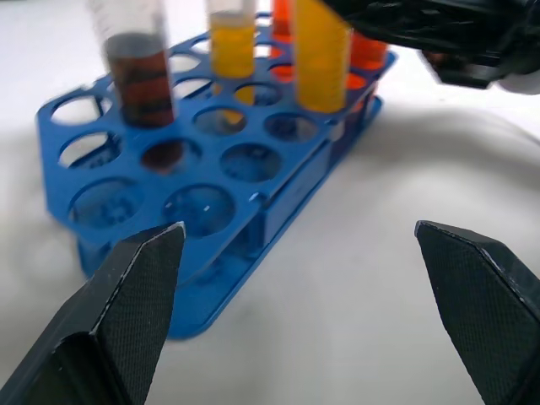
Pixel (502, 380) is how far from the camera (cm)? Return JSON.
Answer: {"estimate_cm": 6.5}
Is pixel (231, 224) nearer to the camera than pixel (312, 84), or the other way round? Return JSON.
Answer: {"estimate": "pixel (231, 224)"}
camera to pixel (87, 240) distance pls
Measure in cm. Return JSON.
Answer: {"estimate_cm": 11.9}
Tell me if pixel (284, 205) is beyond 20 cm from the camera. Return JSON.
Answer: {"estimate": false}
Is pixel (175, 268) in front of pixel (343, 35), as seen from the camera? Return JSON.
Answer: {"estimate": true}
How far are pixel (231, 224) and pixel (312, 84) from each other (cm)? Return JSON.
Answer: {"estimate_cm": 9.7}
